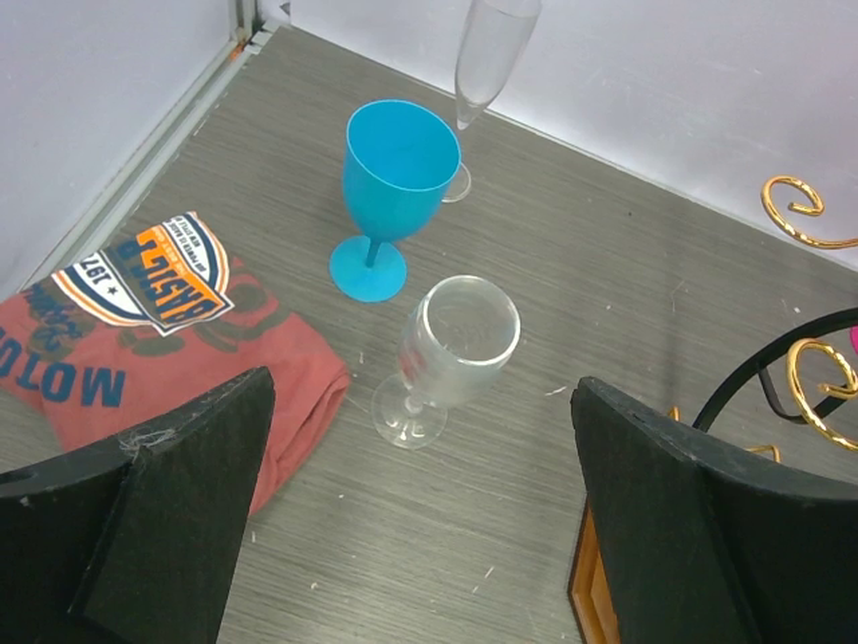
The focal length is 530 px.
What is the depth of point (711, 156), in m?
0.64
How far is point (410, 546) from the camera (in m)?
0.41
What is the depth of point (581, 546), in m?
0.43
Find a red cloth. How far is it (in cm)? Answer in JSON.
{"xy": [161, 336], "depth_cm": 38.5}
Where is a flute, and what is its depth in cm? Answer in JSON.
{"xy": [489, 54], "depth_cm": 42.3}
